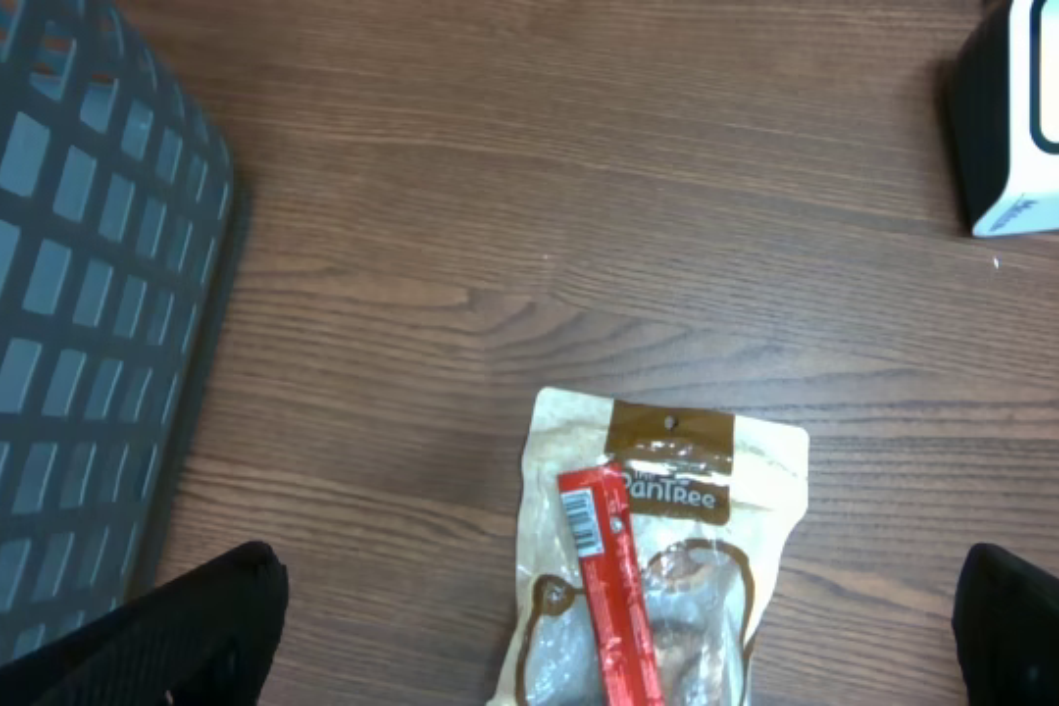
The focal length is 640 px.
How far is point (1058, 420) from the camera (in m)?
0.37
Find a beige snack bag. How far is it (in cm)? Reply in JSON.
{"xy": [716, 467], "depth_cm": 34.6}
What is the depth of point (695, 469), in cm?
34.4
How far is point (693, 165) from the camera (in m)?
0.39
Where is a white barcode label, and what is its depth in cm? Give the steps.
Location: (577, 501)
Edge pixels: (575, 490), (591, 555)
Span in the image = √((591 - 575)² + (555 - 490)²) = 67 px
True span ≈ 3.3 cm
Distance = focal length × true span / span in the image = 640 × 3.3 / 67 = 31.5 cm
